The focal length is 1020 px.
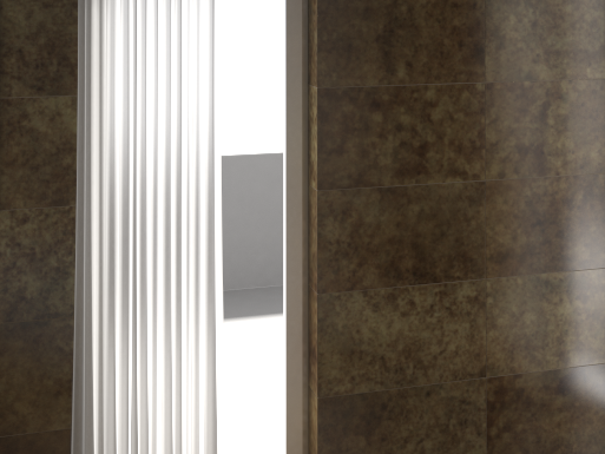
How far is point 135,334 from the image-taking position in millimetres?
3520

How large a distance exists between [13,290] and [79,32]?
84 centimetres

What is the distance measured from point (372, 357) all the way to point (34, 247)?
123cm

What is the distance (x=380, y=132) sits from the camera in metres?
3.64

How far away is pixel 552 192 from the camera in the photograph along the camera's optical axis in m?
3.86

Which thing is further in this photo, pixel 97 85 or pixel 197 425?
pixel 197 425

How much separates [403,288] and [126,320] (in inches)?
38.3

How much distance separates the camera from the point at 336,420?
12.6 feet

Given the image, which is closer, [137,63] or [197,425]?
[137,63]

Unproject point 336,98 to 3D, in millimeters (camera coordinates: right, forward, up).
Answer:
(118, 3567, 440)

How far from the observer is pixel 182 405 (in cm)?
366

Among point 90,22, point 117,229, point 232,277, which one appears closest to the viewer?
point 90,22

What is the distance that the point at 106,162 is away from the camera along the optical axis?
3.37 metres

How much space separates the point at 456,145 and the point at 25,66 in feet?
5.02

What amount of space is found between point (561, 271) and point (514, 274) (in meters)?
0.19

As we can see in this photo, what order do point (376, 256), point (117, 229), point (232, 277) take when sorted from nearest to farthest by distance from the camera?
1. point (117, 229)
2. point (376, 256)
3. point (232, 277)

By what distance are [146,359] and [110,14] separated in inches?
44.4

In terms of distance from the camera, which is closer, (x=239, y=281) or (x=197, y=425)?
(x=197, y=425)

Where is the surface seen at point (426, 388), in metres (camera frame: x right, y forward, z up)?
(0.44, 3.89, -0.55)

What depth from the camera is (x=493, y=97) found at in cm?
372

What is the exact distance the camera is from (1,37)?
3241mm

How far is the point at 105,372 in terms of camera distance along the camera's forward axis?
11.6ft

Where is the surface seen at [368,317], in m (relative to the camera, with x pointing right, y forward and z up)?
(0.23, 3.78, -0.30)
